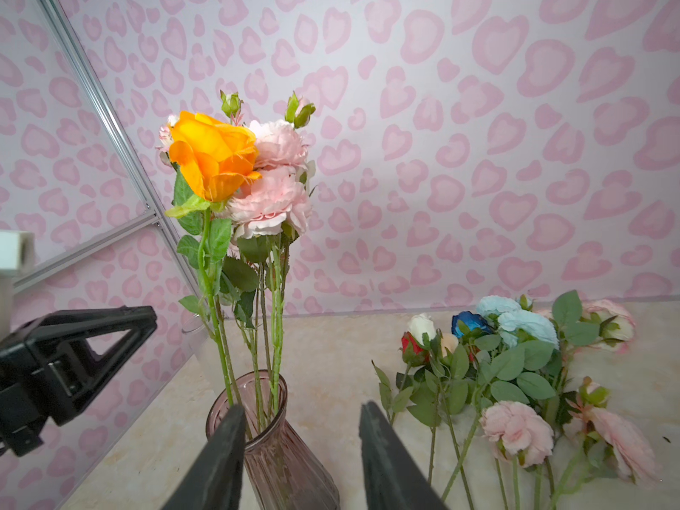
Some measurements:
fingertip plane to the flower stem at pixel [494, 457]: 16cm
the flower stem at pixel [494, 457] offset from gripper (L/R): 26cm right
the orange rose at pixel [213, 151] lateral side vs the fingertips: Left
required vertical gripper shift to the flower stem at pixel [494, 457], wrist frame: 30cm down
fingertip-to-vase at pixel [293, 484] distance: 31cm
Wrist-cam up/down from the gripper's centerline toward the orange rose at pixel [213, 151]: Up
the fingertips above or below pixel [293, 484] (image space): Above
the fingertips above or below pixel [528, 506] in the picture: Above
